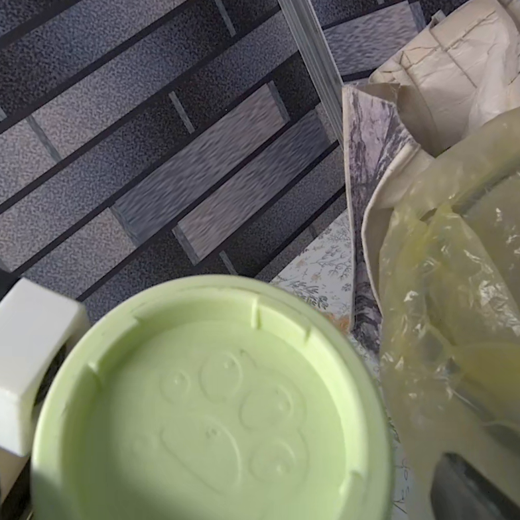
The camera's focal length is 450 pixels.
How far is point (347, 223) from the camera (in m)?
0.83
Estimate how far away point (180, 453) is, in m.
0.10
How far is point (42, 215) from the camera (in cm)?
66.8
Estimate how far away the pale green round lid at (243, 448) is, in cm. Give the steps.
Physical size ~ 7.2 cm
Edges: (34, 448), (390, 448)
Size in the image = 390 - 34 = 356 px
Depth = focal length * physical size / size in the image = 450 * 7.2 / 356 = 9.1 cm
